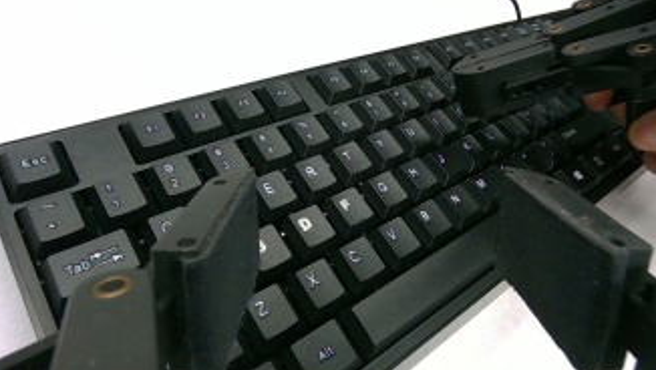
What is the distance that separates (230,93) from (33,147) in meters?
0.072

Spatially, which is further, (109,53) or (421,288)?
(109,53)

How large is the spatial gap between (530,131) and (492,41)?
0.075 m

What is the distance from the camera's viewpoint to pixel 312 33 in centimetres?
25.9

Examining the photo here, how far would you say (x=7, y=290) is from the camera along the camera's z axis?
13.9 cm

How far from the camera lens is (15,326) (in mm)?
135

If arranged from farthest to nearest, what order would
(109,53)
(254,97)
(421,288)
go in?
(109,53) → (254,97) → (421,288)

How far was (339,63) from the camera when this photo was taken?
21.6 cm

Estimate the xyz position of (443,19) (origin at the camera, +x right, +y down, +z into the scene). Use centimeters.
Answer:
(8.5, -12.2, 31.2)

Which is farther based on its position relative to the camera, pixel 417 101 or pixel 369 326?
pixel 417 101

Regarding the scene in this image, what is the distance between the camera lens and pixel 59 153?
15.0 centimetres

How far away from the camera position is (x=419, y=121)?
208 millimetres

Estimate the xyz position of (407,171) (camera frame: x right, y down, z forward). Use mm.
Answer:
(34, -6, 185)

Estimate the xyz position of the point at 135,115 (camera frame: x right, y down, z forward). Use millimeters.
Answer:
(-72, -26, 165)

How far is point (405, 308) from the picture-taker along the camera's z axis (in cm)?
15.2

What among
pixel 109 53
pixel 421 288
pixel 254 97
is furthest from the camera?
pixel 109 53

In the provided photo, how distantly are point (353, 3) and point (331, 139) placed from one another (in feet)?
0.491

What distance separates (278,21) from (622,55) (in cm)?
17.9

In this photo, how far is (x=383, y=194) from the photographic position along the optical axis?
0.174 m

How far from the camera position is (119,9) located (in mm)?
225

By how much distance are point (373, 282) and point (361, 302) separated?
0.010 meters

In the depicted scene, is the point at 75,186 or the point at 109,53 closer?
the point at 75,186

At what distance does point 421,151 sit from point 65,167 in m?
0.140
